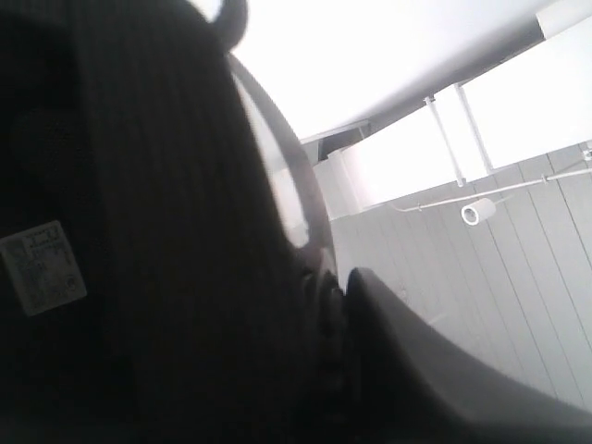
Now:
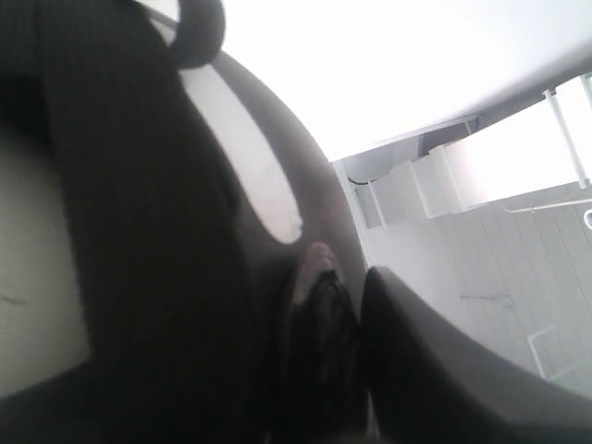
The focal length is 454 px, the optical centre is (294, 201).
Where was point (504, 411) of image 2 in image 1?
on the gripper
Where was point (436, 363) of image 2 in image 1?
on the gripper
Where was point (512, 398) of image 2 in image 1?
on the gripper
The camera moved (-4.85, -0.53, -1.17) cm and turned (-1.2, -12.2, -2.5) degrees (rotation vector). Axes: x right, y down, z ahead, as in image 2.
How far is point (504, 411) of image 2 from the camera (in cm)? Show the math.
Match in image 1: it moves with the camera, so can't triangulate
Estimated depth ≈ 5.6 cm
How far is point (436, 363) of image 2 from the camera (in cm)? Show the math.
Match in image 1: it moves with the camera, so can't triangulate
Estimated depth ≈ 7.3 cm
